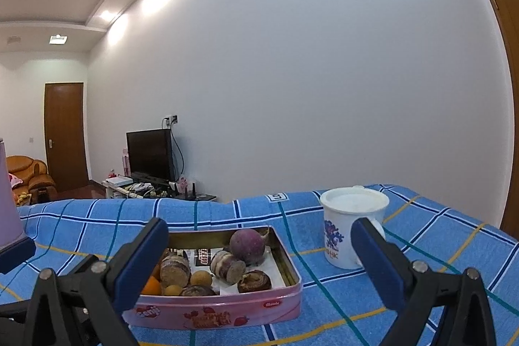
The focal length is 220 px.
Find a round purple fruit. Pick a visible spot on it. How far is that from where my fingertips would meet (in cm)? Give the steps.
Where the fingertips would meet: pixel (259, 217), depth ≈ 12.9 cm
Round purple fruit: pixel (247, 246), depth ≈ 27.8 cm
Forward = object depth − fingertip depth = 27.8 − 12.9 = 14.9 cm
Right of the fingertips ≈ -1.5 cm
Down from the fingertips ≈ 8.2 cm
Total distance = √(forward² + right² + down²) = √(14.9² + (-1.5)² + 8.2²) = 17.1 cm
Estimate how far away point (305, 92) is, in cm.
122.3
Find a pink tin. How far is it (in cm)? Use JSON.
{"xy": [221, 311], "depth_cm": 16.9}
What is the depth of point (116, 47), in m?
2.486
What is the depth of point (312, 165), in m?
1.263
